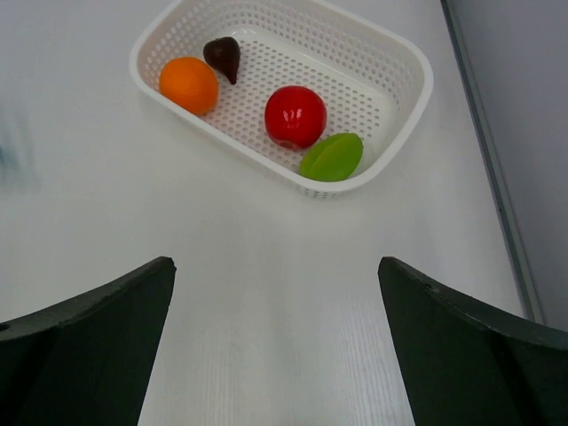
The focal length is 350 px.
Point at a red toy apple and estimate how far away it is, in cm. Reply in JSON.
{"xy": [295, 113], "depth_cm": 41.2}
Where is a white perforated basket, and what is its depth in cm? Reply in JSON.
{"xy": [371, 75], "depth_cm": 48.7}
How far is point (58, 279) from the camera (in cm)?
42.6
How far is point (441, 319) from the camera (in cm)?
9.3
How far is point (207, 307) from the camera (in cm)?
40.8
